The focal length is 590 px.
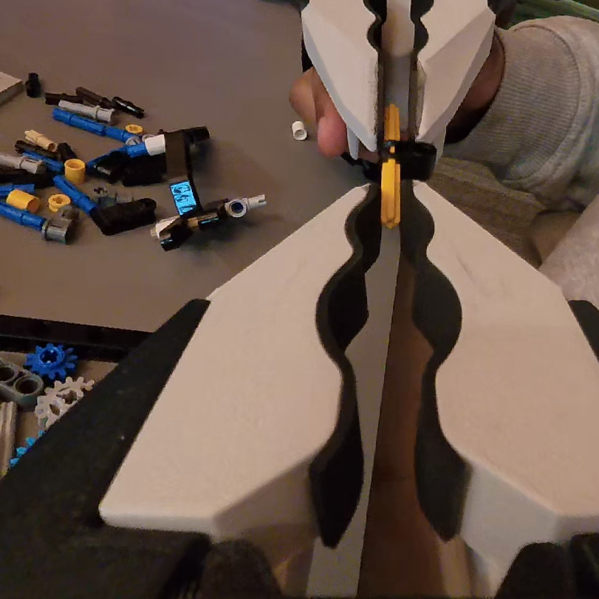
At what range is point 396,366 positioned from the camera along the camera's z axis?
229mm

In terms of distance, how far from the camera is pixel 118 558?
0.067m

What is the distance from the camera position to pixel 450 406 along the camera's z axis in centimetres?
7.6

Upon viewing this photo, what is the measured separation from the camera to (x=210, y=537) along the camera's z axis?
6.8 cm

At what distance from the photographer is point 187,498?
0.234 ft

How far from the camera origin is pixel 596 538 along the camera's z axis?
0.061 m

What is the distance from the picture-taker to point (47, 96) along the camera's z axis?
295 millimetres

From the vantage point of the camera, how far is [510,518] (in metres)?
0.067
